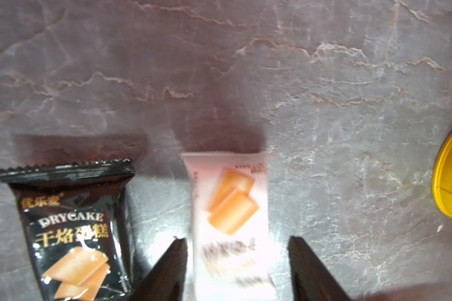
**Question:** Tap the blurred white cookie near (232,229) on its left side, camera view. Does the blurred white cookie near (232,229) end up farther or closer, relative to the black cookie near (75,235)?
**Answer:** farther

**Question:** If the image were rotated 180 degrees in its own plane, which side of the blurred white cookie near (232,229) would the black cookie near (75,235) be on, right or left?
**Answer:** right

